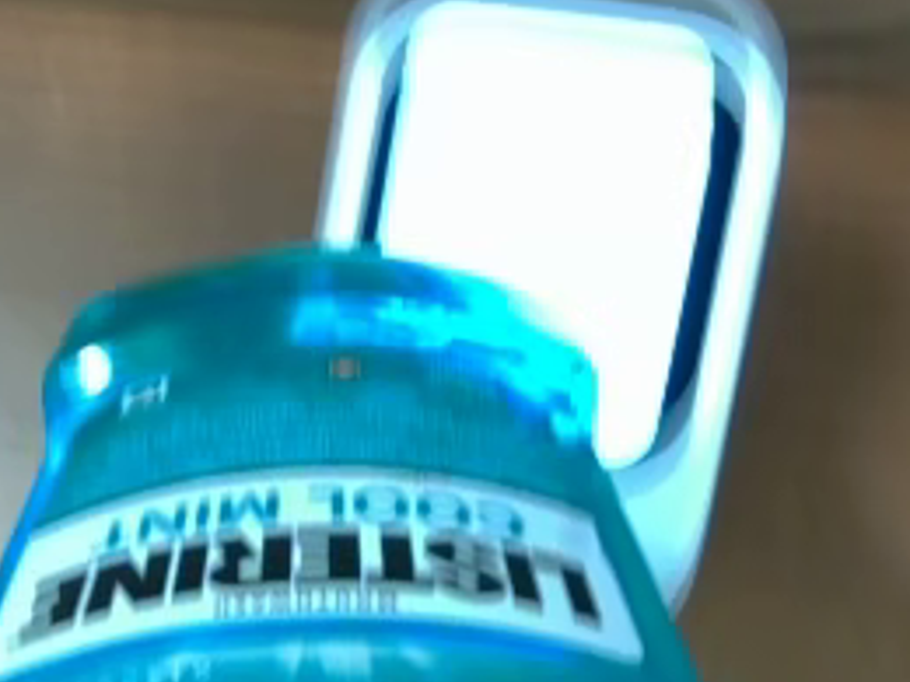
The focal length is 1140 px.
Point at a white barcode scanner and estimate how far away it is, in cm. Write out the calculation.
Position in the image: (554, 159)
Edges: (319, 220), (749, 296)
Size in the image = √((749 − 319)² + (296 − 220)²) = 437 px
Physical size ≈ 8.7 cm
Distance from the camera = focal length × physical size / size in the image = 1140 × 8.7 / 437 = 22.7 cm
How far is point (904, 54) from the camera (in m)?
0.306
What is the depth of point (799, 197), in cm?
30.0
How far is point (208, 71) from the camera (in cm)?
33.6
